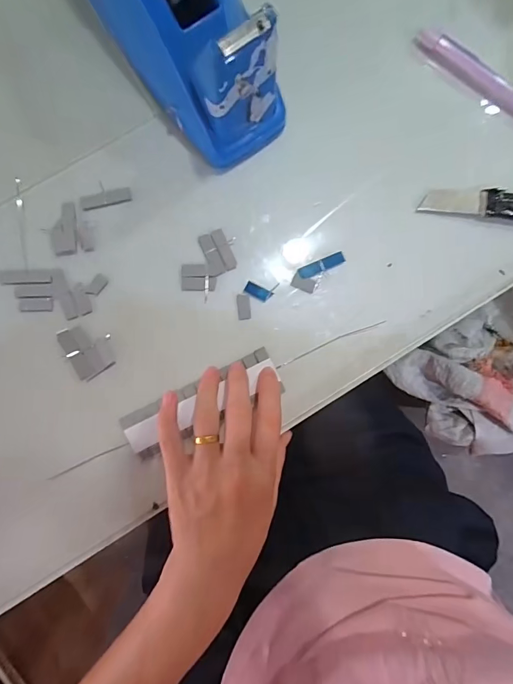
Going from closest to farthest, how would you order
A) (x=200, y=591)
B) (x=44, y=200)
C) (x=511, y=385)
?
1. (x=200, y=591)
2. (x=44, y=200)
3. (x=511, y=385)

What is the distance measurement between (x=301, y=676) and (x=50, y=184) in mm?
432

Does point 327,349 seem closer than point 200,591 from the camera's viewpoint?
No

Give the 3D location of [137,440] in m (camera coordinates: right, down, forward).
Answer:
(-0.091, 0.076, 0.301)

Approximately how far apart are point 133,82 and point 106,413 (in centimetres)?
26.4

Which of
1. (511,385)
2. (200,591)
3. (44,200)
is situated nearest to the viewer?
(200,591)

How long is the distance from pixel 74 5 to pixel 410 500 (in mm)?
555

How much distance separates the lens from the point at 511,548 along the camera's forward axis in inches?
45.45

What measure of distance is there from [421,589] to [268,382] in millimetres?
227

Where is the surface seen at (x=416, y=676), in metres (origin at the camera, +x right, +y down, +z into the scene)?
(0.099, 0.208, 0.243)

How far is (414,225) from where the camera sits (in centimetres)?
31.7

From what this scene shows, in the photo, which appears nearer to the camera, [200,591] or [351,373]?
[200,591]

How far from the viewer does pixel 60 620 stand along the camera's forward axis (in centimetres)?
77.6

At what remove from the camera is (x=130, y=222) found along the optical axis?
1.009 feet

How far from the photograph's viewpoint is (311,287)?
0.31 m

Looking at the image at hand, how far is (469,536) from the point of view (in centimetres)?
42.0

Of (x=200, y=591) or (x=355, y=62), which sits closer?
(x=200, y=591)

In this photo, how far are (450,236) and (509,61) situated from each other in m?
0.16

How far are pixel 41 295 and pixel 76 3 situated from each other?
234mm

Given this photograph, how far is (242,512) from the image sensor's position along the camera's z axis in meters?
0.26

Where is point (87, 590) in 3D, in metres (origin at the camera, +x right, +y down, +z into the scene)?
(-0.370, 0.545, 0.860)

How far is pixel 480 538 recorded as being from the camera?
0.42 meters

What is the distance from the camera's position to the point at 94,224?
0.31 metres
